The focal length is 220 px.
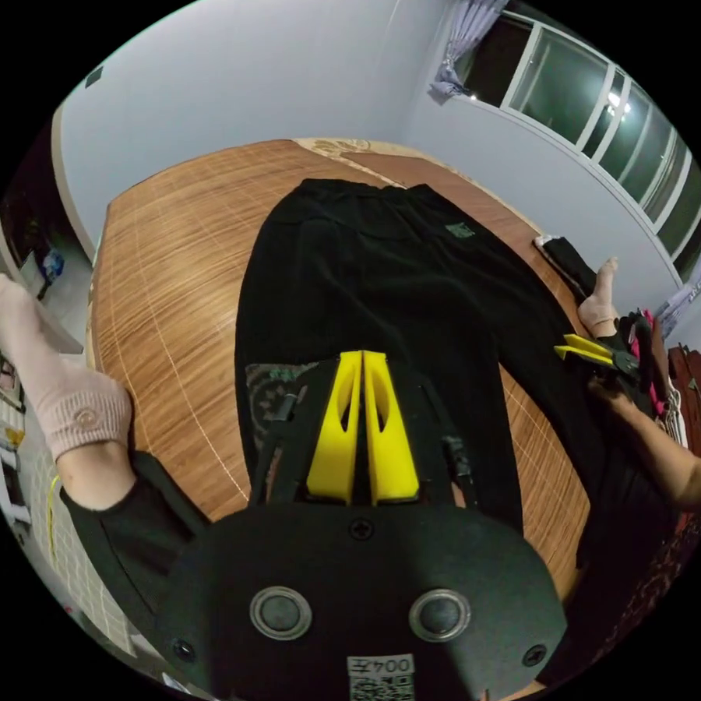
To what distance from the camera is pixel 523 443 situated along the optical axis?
0.29 metres

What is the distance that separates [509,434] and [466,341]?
0.579 ft

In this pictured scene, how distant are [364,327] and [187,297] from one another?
298mm

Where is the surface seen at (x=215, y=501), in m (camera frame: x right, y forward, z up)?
(-0.158, 0.187, -0.170)

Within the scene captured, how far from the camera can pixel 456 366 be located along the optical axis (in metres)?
0.33

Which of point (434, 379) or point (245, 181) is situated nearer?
point (434, 379)

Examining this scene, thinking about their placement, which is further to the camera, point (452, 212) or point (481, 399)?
point (452, 212)

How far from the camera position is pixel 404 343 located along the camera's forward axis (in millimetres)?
324

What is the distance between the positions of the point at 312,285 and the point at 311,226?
6.01 inches

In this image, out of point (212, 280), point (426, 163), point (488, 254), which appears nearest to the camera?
point (212, 280)

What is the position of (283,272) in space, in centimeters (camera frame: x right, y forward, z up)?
(-11.0, 33.5, 12.6)

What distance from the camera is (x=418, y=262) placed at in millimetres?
418

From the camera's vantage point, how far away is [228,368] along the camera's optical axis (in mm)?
266

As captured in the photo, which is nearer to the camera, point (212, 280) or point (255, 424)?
point (255, 424)

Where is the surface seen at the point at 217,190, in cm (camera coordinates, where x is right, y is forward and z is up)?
(-41.4, 49.8, 49.0)

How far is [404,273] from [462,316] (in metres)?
0.13

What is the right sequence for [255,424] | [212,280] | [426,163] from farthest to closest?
[426,163], [212,280], [255,424]

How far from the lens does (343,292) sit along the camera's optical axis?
0.34m

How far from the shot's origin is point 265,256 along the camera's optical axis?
13.63 inches

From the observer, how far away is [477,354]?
341 mm

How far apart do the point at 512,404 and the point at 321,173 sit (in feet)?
2.93

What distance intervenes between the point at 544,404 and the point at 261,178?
990mm

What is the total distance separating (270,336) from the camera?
0.28 m
